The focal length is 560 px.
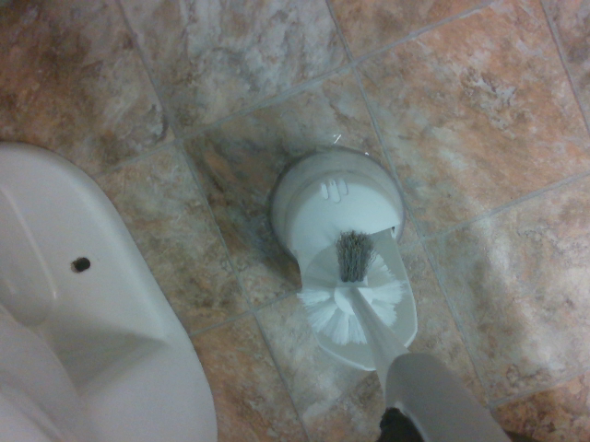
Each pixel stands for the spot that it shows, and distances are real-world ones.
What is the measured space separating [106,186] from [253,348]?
23.7 cm

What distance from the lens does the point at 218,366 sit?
0.620 m

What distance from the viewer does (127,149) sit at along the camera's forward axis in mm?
595

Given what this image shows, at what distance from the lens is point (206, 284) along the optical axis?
610mm

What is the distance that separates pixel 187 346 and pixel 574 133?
1.522ft

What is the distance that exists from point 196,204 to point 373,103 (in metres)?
0.216

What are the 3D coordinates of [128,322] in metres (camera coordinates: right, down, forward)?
(-0.177, 0.114, 0.593)

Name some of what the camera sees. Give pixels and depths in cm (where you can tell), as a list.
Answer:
- toilet brush (353, 298)
- tiled floor (479, 128): 58.0 cm

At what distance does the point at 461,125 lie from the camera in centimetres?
58.0

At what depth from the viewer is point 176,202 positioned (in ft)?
1.970

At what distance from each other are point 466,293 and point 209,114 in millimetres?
332

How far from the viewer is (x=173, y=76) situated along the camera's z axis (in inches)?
23.06

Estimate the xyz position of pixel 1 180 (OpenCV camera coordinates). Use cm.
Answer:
(-30.2, -3.5, 57.8)

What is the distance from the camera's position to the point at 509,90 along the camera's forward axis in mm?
575

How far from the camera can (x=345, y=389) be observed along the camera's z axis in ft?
2.026
